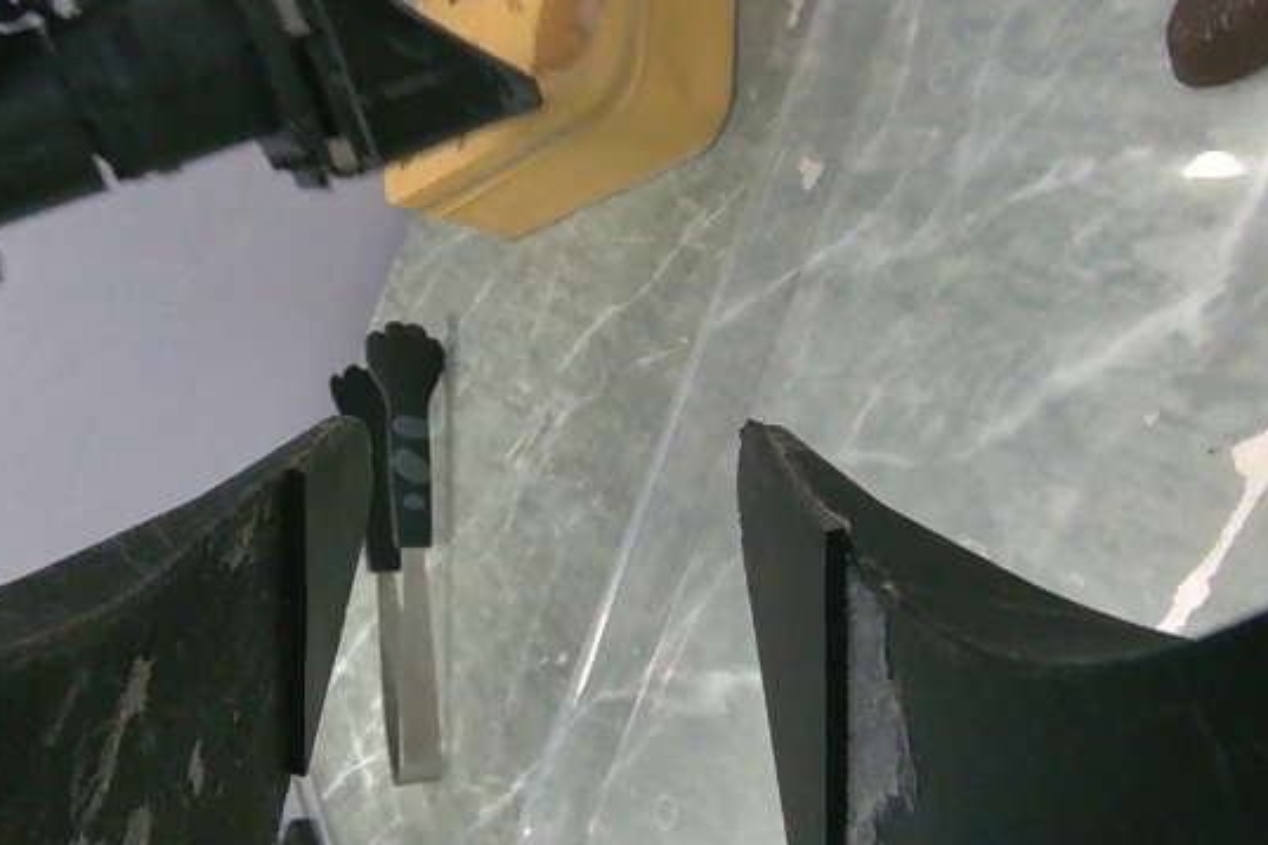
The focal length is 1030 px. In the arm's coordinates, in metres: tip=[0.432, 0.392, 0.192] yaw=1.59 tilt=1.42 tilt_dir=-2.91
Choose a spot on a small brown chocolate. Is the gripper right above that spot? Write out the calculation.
Small brown chocolate: at (1252, 3)
Where the gripper would land: (1169, 578)
Offset right in the picture ≈ 0.059 m
Offset up in the picture ≈ 0.121 m
Picture right, in the arm's axes = (cos(yaw), sin(yaw)) = (cos(1.59), sin(1.59)) = (-0.019, 1.000)
Picture up, in the arm's axes = (-sin(yaw), cos(yaw)) = (-1.000, -0.019)
Move = offset right × picture right + offset up × picture up = 0.059 × (-0.019, 1.000) + 0.121 × (-1.000, -0.019) = (-0.122, 0.057) m
Goal = tip + move = (0.432, 0.392) + (-0.122, 0.057) = (0.310, 0.449) m
Distance to move = √((-0.122)² + 0.057²) = 0.135 m
Lined up (within 0.02 m)? 0.135 ≥ 0.02, so no
